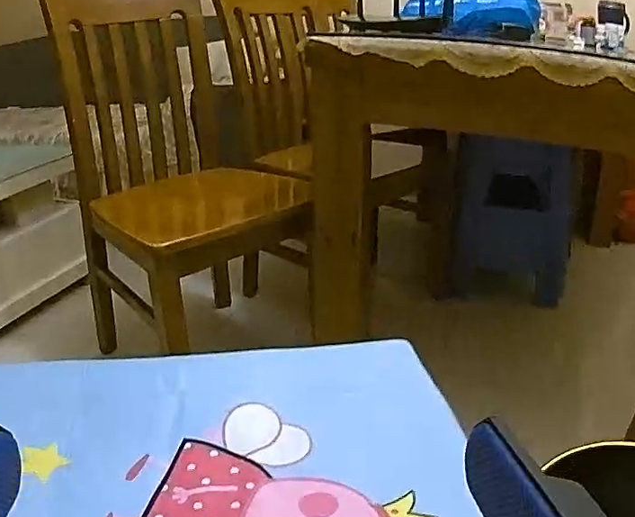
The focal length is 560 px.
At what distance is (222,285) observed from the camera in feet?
5.09

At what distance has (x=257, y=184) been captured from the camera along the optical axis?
121.6 centimetres

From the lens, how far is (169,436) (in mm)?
439

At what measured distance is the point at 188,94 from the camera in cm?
134.2

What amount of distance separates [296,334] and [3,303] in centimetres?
83.1

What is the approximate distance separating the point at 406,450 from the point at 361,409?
0.06m

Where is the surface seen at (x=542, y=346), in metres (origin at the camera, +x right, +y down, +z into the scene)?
(0.626, 0.235, 1.424)

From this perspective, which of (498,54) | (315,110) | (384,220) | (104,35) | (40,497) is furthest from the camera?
(384,220)

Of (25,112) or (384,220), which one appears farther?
(25,112)

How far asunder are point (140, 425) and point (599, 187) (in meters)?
2.00

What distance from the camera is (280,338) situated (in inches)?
56.03

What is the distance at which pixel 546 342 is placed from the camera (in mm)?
1442

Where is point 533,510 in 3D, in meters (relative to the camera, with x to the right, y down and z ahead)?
(0.038, 0.042, 0.083)

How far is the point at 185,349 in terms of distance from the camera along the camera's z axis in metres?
0.98

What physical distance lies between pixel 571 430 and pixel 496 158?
759 millimetres

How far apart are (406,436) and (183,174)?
103.7 cm

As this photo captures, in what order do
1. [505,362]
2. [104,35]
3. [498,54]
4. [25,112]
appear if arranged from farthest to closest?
[25,112] > [505,362] > [104,35] > [498,54]

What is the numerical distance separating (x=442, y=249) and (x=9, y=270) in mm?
1259

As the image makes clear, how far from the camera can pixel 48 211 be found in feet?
5.03

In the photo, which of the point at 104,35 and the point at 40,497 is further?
the point at 104,35

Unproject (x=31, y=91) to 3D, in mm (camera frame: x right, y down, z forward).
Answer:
(-1570, -950, 2687)

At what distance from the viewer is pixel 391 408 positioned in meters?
0.49

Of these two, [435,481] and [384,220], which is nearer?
[435,481]
